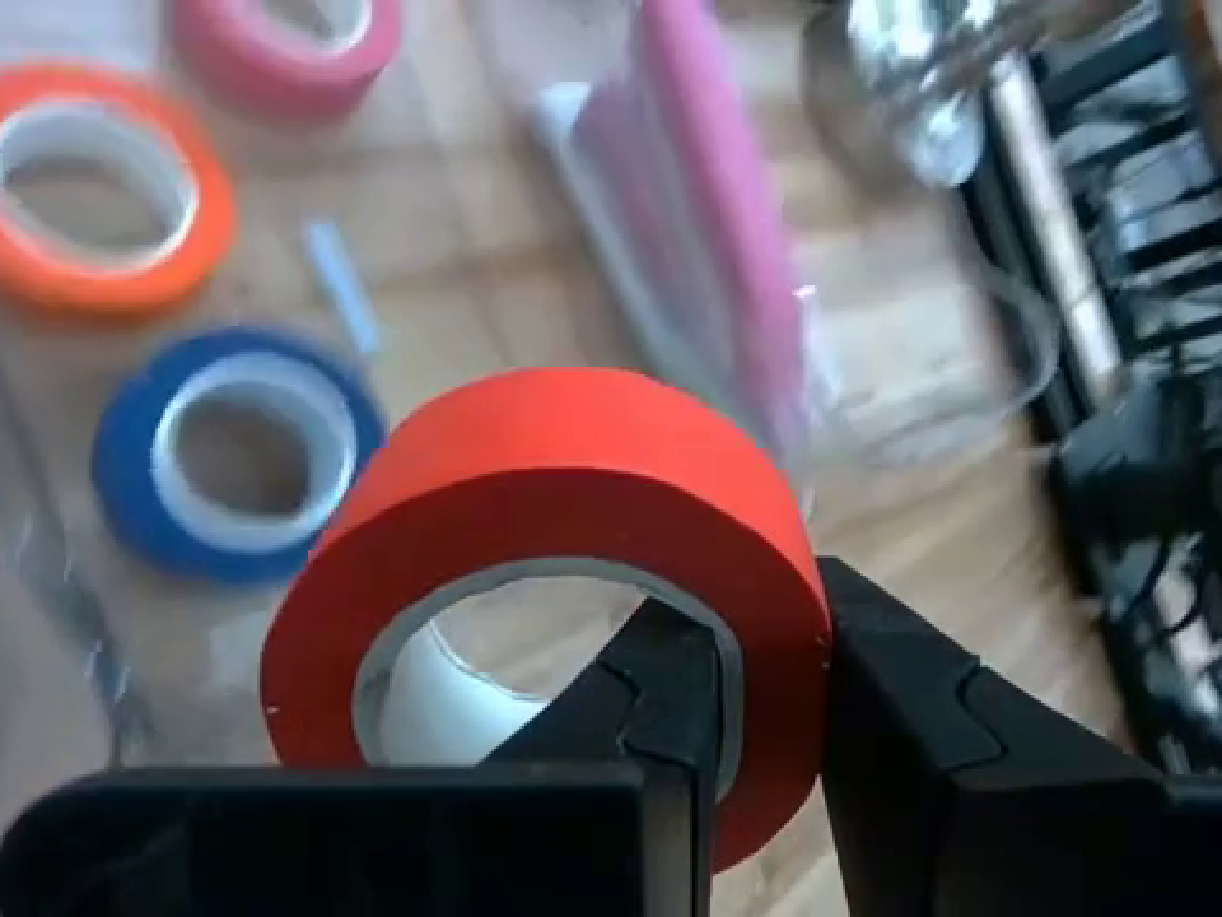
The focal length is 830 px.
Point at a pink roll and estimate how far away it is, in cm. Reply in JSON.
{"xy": [294, 75], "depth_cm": 23.9}
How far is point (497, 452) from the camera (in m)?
0.078
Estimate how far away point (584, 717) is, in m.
0.064
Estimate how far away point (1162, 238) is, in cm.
274.5
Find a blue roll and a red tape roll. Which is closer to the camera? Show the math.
Blue roll: at (248, 368), depth ≈ 18.9 cm
Red tape roll: at (576, 467), depth ≈ 7.5 cm
Depths: 7.5 < 18.9
Closer to the camera: red tape roll
